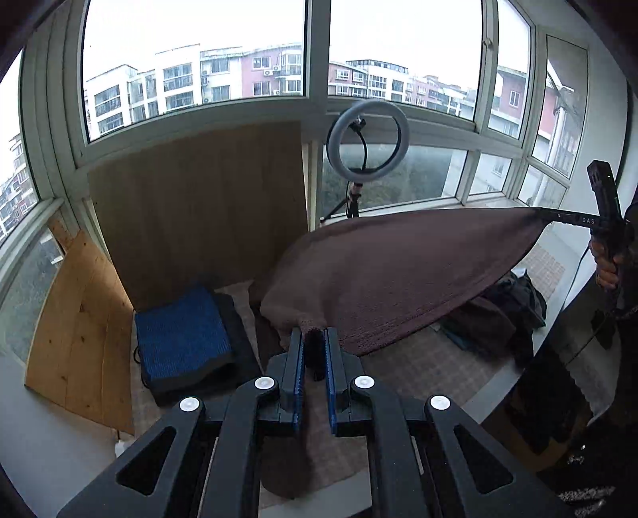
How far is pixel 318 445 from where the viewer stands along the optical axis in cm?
35.5

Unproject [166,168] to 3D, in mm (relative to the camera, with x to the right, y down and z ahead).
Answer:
(-323, -221, 437)

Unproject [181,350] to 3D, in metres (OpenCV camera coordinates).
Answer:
(-0.271, 0.168, 0.432)

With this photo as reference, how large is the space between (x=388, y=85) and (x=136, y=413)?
1.129 m

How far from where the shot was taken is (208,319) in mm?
497

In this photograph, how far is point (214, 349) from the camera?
0.448 metres

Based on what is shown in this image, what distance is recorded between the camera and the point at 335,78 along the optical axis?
1.780 feet

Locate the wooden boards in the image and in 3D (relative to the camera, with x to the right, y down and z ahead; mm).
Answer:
[199,207], at (-266, -143, 516)

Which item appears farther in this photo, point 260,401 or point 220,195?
point 220,195

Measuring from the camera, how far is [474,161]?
0.954 meters

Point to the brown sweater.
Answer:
(398, 275)

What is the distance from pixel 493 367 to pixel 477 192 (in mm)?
1143

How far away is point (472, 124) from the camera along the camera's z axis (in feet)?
2.700

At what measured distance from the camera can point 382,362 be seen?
1.581 ft

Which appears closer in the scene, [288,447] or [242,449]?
[242,449]

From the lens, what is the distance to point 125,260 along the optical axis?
48.0 cm

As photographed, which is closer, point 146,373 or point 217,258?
point 146,373

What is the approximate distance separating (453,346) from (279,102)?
0.728 m

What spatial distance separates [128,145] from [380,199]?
2.893 ft
